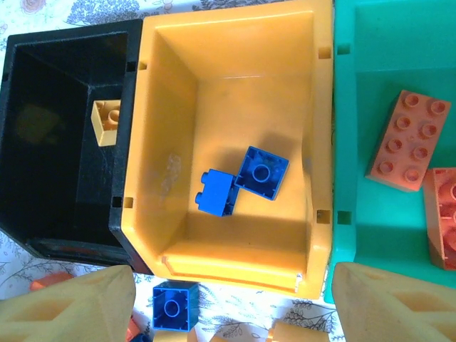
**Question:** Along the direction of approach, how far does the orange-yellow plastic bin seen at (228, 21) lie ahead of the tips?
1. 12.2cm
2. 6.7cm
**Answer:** 1. 12.2cm

